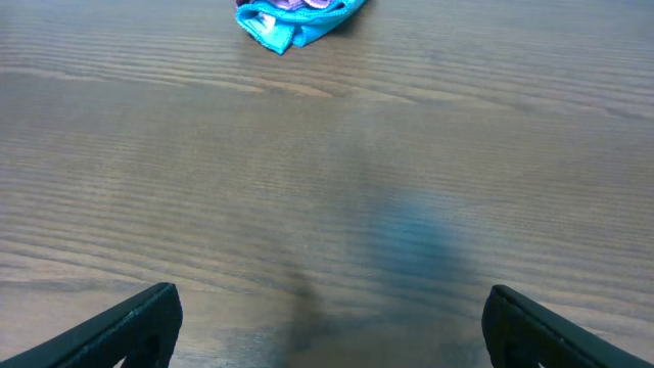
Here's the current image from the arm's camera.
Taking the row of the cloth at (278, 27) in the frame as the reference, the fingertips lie below it.
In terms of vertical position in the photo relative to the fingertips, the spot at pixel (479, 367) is further down.
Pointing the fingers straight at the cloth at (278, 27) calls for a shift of 5 cm left and 7 cm up.
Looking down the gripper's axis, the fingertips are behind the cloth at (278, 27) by 29 cm.
